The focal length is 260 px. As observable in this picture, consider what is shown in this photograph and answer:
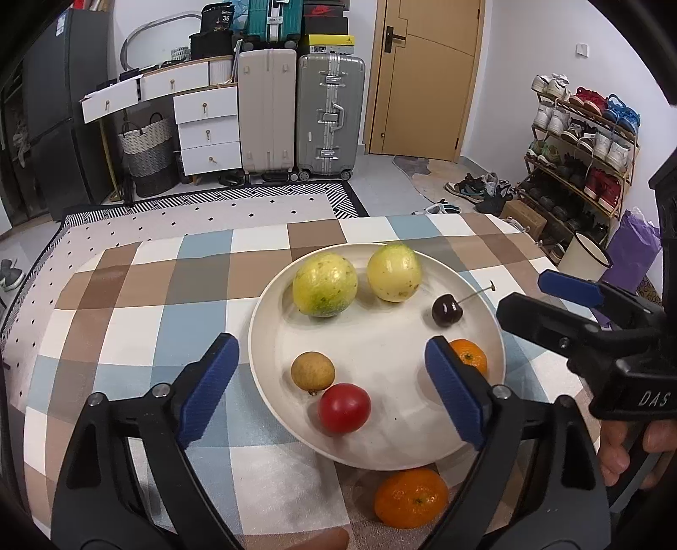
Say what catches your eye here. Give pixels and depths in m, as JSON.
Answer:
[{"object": "wooden door", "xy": [423, 76], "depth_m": 2.078}, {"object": "red cherry tomato", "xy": [344, 408], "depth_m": 0.173}, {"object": "grey hard-shell suitcase", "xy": [329, 116], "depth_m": 1.579}, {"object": "round cream plate", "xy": [271, 321], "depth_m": 0.250}, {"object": "small brown longan-like fruit", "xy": [312, 371], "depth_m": 0.197}]

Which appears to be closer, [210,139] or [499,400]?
[499,400]

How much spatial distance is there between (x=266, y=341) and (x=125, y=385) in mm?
169

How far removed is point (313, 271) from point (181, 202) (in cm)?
173.6

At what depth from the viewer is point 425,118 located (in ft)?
7.973

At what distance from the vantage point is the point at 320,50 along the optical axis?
139.5 cm

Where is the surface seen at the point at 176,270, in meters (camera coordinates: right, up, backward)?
(-0.213, -0.006, -0.315)

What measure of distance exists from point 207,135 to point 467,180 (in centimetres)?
216.0

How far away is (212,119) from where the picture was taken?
4.740 feet

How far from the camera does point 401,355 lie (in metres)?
0.245

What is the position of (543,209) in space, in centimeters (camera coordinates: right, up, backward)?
(154.1, 40.6, -139.3)

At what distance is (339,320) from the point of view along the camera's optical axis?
0.273 metres

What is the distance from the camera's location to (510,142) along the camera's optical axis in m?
2.026

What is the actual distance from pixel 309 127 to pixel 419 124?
1546mm

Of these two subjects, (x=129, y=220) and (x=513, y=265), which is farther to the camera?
(x=129, y=220)

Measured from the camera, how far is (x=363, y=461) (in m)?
0.160

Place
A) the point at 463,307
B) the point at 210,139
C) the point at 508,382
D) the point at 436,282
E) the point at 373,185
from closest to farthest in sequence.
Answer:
the point at 508,382
the point at 463,307
the point at 436,282
the point at 210,139
the point at 373,185

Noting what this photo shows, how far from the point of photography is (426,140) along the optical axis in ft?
8.624
